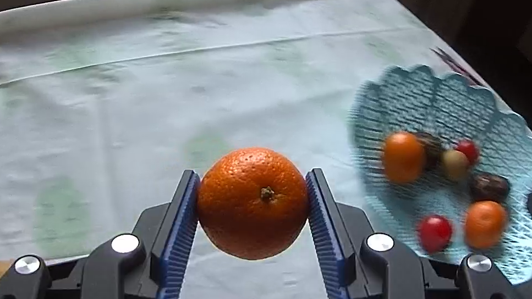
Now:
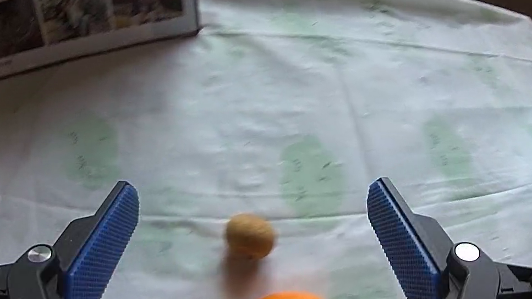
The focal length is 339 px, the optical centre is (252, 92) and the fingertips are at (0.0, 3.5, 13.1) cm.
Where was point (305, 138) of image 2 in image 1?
[58, 180]
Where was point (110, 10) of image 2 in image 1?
out of view
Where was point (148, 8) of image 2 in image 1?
out of view
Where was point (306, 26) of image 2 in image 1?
[82, 57]
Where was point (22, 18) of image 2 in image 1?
out of view
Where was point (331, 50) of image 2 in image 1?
[98, 79]
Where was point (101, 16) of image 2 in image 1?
out of view
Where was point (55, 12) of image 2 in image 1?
out of view
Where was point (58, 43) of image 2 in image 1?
out of view
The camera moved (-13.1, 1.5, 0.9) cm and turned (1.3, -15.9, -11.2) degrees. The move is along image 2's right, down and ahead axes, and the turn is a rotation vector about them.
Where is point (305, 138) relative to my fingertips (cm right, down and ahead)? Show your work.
Same point in image 1: (58, 180)
Lens distortion: too large to triangulate
Depth by eye ≈ 24.2 cm
Right of the camera = (x - centre x) * depth / focal length = (305 - 252) * 24.2 / 339 = 3.8 cm
Down from the camera = (y - centre y) * depth / focal length = (138 - 92) * 24.2 / 339 = 3.3 cm
From the fingertips = (right, down, depth) - fingertips = (3.8, 3.3, 24.2) - (0.0, 3.5, 13.1) = (3.8, -0.2, 11.1) cm
Is that point where the fingertips would close? no
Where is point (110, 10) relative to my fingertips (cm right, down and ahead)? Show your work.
Same point in image 1: out of view, so can't triangulate
Depth by eye ≈ 27.8 cm
Right of the camera ≈ -12.8 cm
Down from the camera ≈ -7.4 cm
From the fingertips = (right, down, depth) - fingertips = (-12.8, -7.4, 27.8) - (0.0, 3.5, 13.1) = (-12.8, -10.9, 14.7) cm
Is that point where the fingertips would close? no
